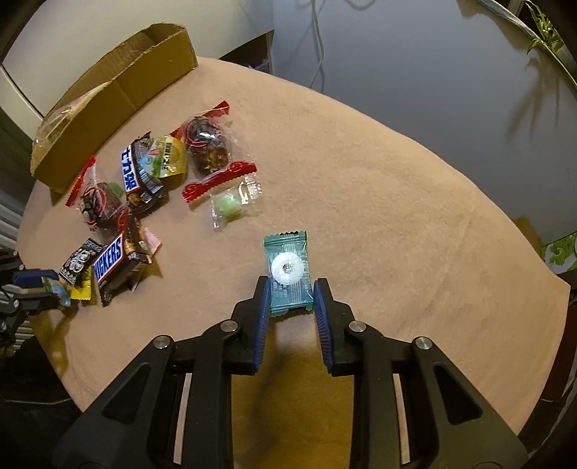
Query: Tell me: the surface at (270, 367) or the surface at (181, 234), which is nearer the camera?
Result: The surface at (270, 367)
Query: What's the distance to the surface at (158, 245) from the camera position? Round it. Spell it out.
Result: Fourteen centimetres
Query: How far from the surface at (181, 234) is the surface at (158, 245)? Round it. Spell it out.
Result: Two centimetres
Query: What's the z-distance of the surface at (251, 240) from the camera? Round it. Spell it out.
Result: Fourteen centimetres
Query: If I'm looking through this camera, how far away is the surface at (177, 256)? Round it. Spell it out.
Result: Fourteen centimetres
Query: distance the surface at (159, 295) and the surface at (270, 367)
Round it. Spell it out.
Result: Nine centimetres
